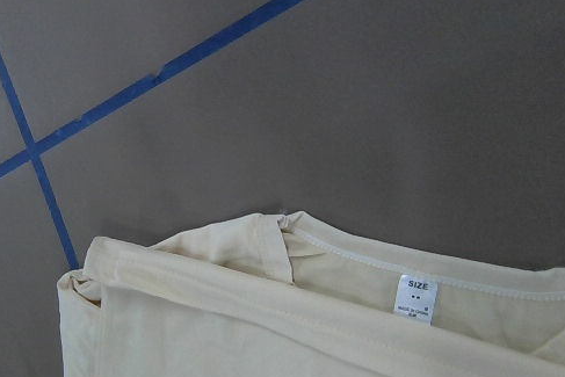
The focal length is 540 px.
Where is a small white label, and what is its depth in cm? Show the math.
Pixel: (417, 294)
Edge pixels: (410, 317), (421, 278)
Apparent span = √((421 − 410)² + (317 − 278)²) = 41 px
Physical span ≈ 2.3 cm
Distance from the camera = focal length × physical span ÷ apparent span = 540 × 2.3 ÷ 41 = 30.3 cm
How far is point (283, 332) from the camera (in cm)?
34.0
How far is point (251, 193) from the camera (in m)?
0.34
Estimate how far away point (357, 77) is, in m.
0.31
